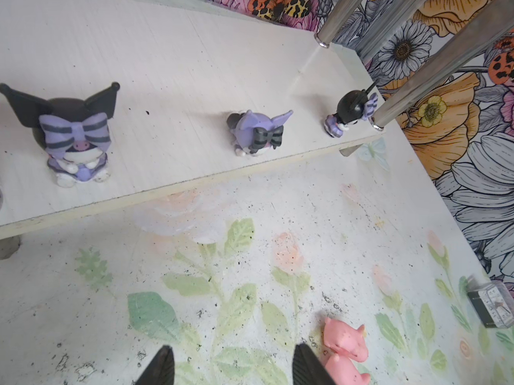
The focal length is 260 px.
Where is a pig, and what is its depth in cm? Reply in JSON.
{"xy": [343, 339], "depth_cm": 25.8}
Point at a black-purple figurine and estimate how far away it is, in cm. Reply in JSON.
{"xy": [356, 106], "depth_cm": 28.3}
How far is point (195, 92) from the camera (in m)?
0.248
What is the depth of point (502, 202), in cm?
53.8
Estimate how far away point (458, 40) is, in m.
0.297
